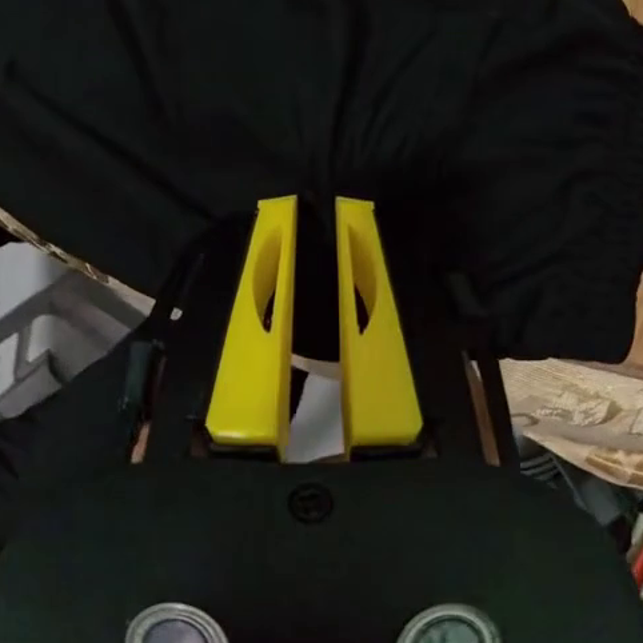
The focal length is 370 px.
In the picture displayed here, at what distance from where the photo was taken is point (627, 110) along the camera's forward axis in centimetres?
12.0

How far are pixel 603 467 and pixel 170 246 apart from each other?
1.551ft

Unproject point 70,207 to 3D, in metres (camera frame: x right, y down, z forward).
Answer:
(-0.141, -0.055, 0.172)

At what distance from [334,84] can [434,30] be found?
0.053 metres

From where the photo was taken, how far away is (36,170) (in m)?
0.165

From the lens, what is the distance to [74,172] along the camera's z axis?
0.164 meters

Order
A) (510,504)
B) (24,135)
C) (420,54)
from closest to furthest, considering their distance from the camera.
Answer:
(510,504) < (420,54) < (24,135)

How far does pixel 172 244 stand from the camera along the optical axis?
0.177 meters

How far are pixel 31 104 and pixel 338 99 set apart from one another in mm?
178

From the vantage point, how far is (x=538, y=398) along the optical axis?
0.220 m

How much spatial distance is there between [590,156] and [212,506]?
0.601 ft

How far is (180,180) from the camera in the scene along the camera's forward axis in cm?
16.1

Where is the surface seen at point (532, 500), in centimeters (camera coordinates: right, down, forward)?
(3.3, 3.0, 5.2)

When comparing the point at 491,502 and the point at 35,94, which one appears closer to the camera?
the point at 491,502

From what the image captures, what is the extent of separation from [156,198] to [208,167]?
3.4 cm

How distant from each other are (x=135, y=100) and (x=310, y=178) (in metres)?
0.098

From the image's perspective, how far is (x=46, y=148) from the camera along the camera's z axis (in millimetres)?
159

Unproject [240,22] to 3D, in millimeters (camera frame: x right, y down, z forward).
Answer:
(-37, -131, 127)

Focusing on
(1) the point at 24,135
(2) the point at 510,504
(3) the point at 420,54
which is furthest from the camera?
(1) the point at 24,135

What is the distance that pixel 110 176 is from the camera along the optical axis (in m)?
0.164

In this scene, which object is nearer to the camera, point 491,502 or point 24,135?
point 491,502

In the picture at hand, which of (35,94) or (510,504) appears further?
(35,94)

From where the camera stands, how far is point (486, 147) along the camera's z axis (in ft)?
0.448
